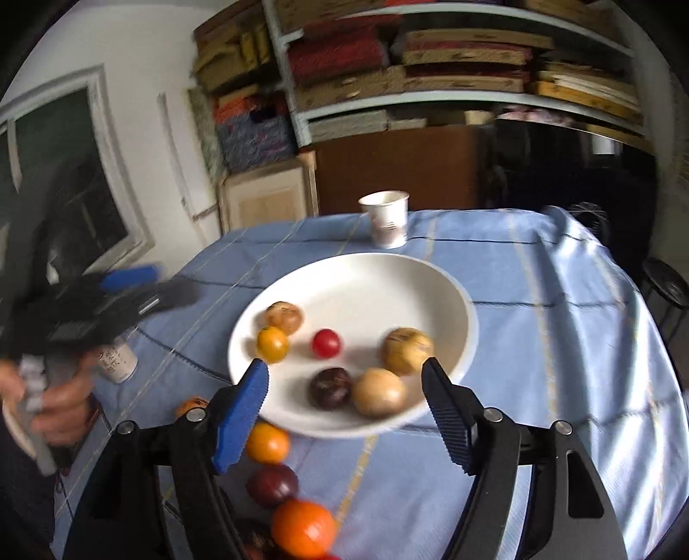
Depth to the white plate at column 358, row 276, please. 36.3 centimetres from the camera.
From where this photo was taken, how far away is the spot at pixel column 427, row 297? I'd say 30.6 centimetres.
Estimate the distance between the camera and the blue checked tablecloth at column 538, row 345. Depth: 22.5 centimetres.
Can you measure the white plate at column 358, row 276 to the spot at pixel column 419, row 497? That's roughly 27.9 centimetres.
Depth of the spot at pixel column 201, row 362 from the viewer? It's roughly 30.6 centimetres from the lens.
